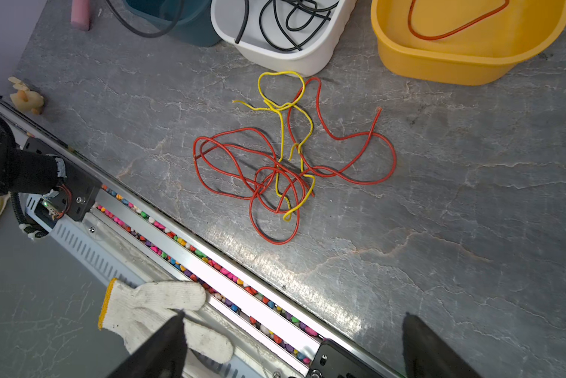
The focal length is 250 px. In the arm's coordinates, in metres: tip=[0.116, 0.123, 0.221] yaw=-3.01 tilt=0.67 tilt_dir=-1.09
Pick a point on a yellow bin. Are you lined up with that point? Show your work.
Yellow bin: pixel (467, 57)
Where the gripper would land if it went straight down: (338, 260)
Offset right in the image ≈ 0.126 m
Offset up in the image ≈ 0.176 m
Image right, in the arm's axes = (cos(yaw), sin(yaw)) = (cos(-3.01), sin(-3.01)) = (-0.991, -0.131)
Image up, in the arm's axes = (-sin(yaw), cos(yaw)) = (0.131, -0.991)
Move = offset right × image right + offset up × image up = 0.126 × (-0.991, -0.131) + 0.176 × (0.131, -0.991) = (-0.102, -0.191) m
Goal = tip + move = (0.116, 0.123) + (-0.102, -0.191) = (0.014, -0.068) m
Distance to move = √((-0.102)² + (-0.191)²) = 0.217 m
Lined up (within 0.02 m)? 0.217 ≥ 0.02, so no
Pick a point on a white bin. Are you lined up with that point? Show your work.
White bin: pixel (307, 60)
Where the gripper would land if it went straight down: (338, 260)
Offset right in the image ≈ -0.024 m
Offset up in the image ≈ 0.213 m
Image right, in the arm's axes = (cos(yaw), sin(yaw)) = (cos(-3.01), sin(-3.01)) = (-0.991, -0.131)
Image up, in the arm's axes = (-sin(yaw), cos(yaw)) = (0.131, -0.991)
Move = offset right × image right + offset up × image up = -0.024 × (-0.991, -0.131) + 0.213 × (0.131, -0.991) = (0.052, -0.208) m
Goal = tip + move = (0.116, 0.123) + (0.052, -0.208) = (0.168, -0.085) m
Distance to move = √(0.052² + (-0.208)²) = 0.214 m
Lined up (within 0.02 m)? 0.214 ≥ 0.02, so no
